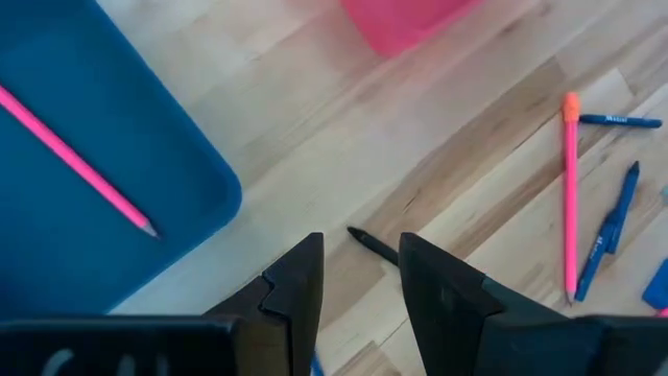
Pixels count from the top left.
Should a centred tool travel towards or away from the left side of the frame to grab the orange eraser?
Away from

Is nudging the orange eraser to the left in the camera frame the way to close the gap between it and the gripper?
Yes

